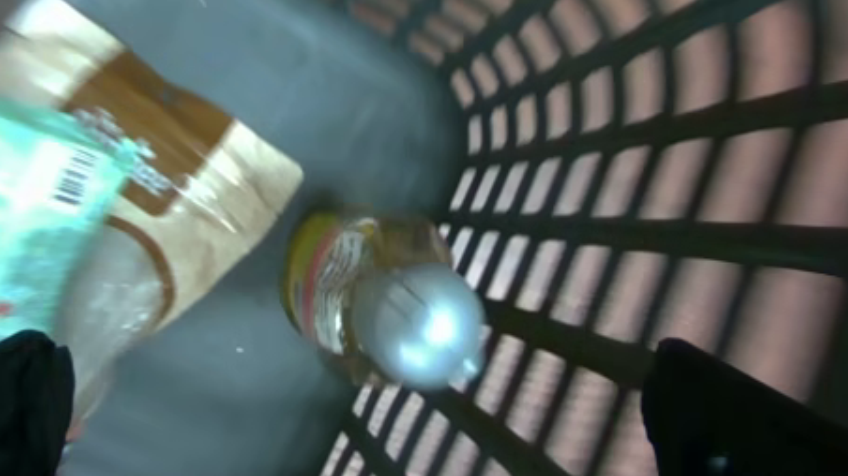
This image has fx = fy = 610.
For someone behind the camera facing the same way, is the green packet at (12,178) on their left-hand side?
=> yes
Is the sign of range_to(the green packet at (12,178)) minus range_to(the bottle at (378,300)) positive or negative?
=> positive
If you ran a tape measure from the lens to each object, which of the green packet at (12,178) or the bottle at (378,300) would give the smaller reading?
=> the bottle
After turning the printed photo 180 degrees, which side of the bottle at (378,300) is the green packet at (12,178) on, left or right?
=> right
